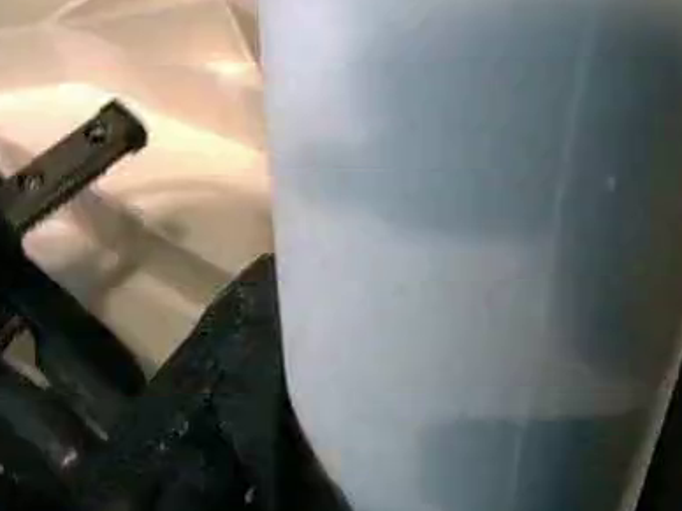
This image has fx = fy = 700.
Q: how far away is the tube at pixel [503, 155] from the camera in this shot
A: 4.8 centimetres
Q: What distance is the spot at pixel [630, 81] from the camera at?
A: 4.5 centimetres
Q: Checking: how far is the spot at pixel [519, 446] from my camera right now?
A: 6.1 centimetres
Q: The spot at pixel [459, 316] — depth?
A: 5.5 centimetres
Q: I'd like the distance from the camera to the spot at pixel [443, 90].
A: 4.7 centimetres
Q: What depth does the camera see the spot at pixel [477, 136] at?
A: 4.8 centimetres
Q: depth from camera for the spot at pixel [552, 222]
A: 5.0 centimetres
